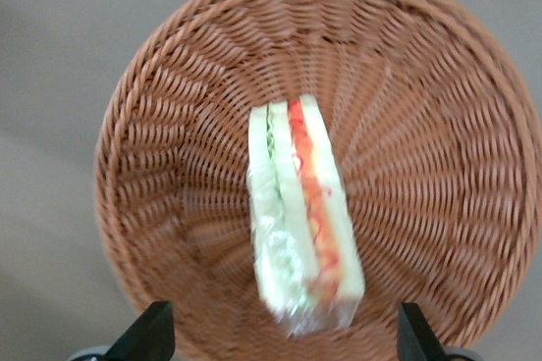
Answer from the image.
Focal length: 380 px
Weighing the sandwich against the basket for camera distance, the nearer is the sandwich.
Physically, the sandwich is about six inches in length.
